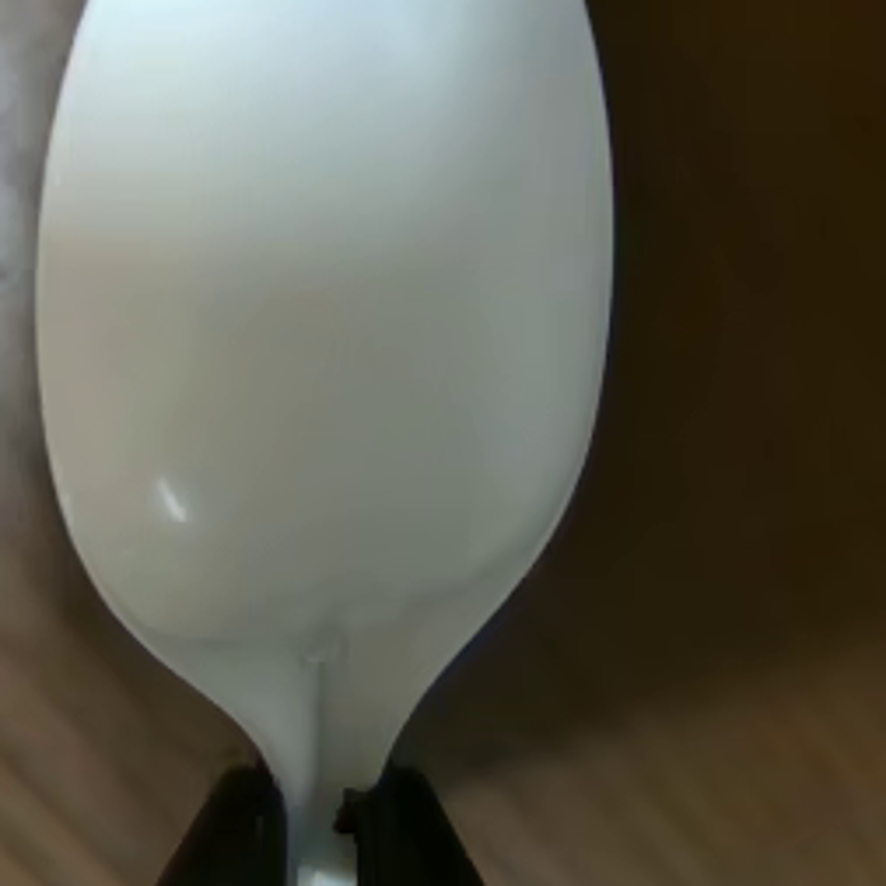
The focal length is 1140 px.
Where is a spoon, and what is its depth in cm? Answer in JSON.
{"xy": [323, 278], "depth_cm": 7.3}
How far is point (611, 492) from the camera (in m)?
0.086
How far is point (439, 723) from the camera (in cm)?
9.7
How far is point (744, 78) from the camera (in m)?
0.072
